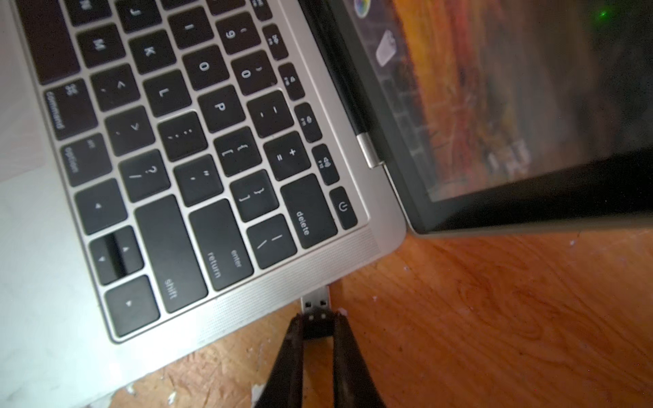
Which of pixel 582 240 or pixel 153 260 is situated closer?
pixel 153 260

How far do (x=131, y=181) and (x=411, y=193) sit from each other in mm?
111

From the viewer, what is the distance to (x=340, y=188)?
97mm

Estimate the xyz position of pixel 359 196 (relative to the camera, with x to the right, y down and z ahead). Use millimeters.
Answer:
(17, -1, 98)

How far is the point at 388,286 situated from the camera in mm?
103

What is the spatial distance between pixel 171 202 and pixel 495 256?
146 mm

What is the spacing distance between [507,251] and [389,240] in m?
0.063

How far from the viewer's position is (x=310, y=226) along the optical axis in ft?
0.310

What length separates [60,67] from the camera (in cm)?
9.2

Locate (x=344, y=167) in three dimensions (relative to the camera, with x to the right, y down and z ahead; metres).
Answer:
(0.011, -0.013, 0.099)

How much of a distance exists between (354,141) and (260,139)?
0.134ft

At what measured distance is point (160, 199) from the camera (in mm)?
90

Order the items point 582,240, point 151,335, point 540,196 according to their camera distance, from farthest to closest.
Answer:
point 582,240 > point 151,335 > point 540,196

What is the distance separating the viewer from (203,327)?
0.086 m

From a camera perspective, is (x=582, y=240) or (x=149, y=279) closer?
(x=149, y=279)

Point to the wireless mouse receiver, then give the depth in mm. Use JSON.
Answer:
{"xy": [317, 303], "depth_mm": 95}

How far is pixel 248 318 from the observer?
88 mm

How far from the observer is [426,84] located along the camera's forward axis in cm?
7.1
